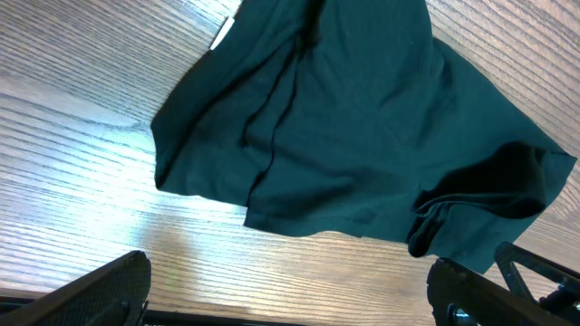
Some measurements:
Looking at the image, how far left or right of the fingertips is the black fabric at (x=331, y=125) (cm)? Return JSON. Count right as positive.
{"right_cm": 3.4}
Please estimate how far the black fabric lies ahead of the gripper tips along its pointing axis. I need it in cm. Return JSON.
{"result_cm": 16.3}
